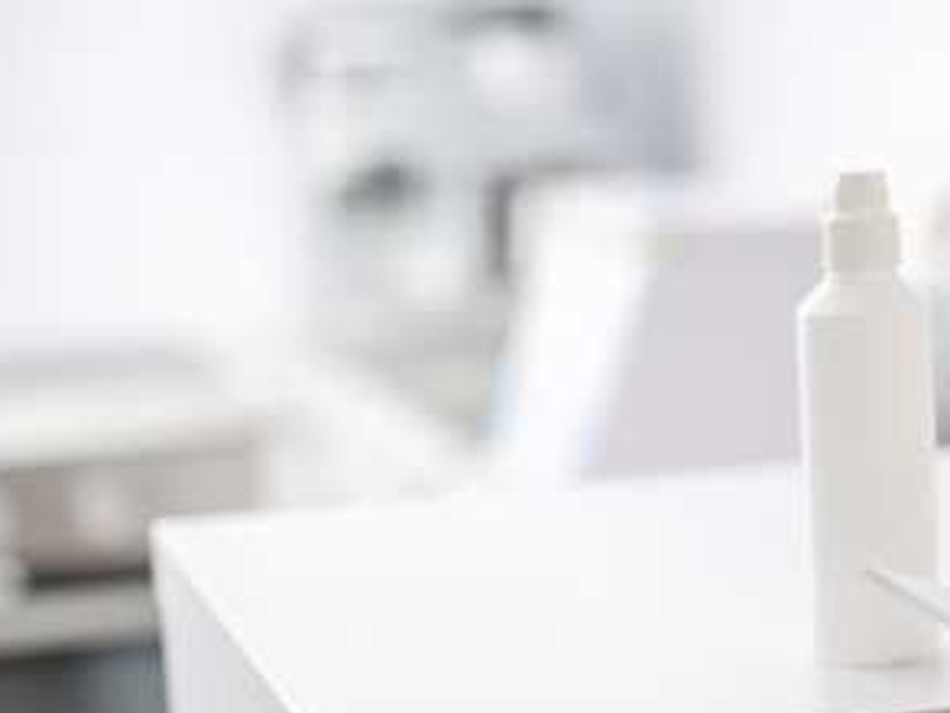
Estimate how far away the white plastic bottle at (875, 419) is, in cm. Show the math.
Edge pixels: (856, 171), (878, 666)
Actual span ~ 19.7 cm
Apparent span = sqrt((878 - 856)**2 + (666 - 171)**2) = 495 px
Focal length ~ 5250 px
Depth = focal length * actual span / apparent span = 5250 * 19.7 / 495 = 208.9 cm
